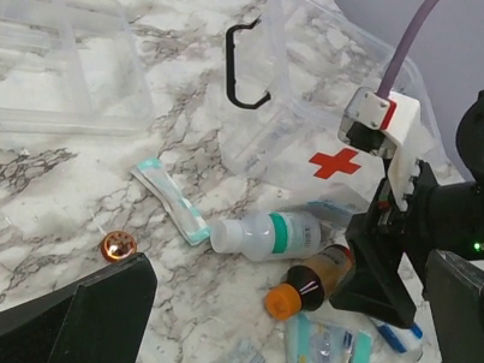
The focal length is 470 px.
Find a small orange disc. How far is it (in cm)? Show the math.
Position in the image: (119, 244)
Edge pixels: (102, 253), (133, 237)
Apparent size = sqrt((133 - 102)**2 + (253 - 237)**2) = 35 px
Real size ~ 2.6 cm
Distance from the camera = focal length * real size / apparent size = 470 * 2.6 / 35 = 34.9 cm
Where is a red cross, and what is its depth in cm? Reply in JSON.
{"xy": [340, 161], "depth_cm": 48.1}
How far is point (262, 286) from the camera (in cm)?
43.5
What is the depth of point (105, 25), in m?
0.462
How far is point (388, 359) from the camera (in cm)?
49.1
